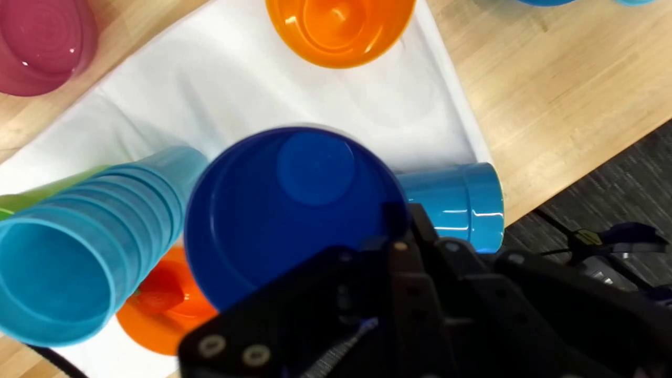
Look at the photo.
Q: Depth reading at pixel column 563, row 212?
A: 1.540 meters
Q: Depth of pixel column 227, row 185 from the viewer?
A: 0.195 meters
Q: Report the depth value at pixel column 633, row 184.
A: 1.511 meters
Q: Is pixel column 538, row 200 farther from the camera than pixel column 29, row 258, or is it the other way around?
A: pixel column 538, row 200
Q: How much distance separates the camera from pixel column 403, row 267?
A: 0.112 meters
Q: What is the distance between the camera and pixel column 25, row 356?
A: 0.473 meters
